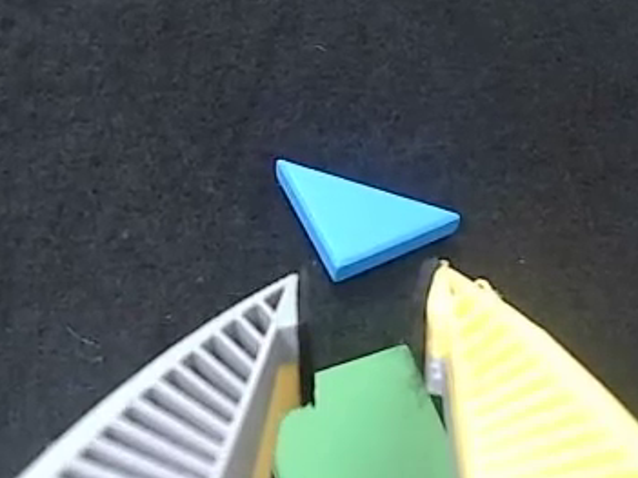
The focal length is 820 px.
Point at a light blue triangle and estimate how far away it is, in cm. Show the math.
Location: (366, 219)
Opposite edges: (341, 280), (370, 186)
Apparent size = √((370 - 341)² + (280 - 186)²) = 98 px
Real size ≈ 2.1 cm
Depth = focal length × real size / apparent size = 820 × 2.1 / 98 = 17.6 cm
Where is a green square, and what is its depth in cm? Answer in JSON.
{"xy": [366, 462], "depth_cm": 14.3}
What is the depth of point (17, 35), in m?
0.201
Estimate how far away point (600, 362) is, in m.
0.167
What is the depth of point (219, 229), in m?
0.176
